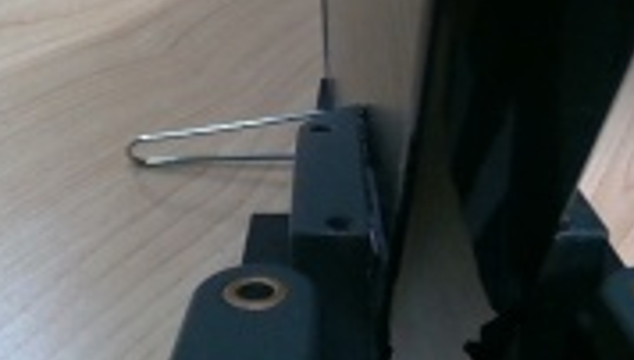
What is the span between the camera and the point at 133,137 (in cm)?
28.5

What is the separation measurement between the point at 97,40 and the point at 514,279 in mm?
263

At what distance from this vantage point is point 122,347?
23.9 cm

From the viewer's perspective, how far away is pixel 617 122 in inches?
14.85

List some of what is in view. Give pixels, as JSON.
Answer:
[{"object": "thin wire stand", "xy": [204, 144]}]

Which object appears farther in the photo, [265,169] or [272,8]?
[272,8]

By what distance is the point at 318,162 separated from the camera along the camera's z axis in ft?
0.320

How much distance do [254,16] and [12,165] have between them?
0.128 meters

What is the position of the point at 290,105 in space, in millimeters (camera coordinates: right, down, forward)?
(-11, -31, 317)

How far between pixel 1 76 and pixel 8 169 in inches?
1.60

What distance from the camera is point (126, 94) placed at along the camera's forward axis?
0.966 ft

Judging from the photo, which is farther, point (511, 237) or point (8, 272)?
point (8, 272)

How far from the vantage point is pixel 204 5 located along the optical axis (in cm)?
33.4

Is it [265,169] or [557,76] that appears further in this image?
[265,169]

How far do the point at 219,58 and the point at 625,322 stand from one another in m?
0.265

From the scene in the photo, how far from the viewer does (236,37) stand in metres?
0.329

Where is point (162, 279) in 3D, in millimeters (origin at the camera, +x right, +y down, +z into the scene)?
(-51, 33, 256)

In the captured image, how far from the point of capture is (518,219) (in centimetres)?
6.7
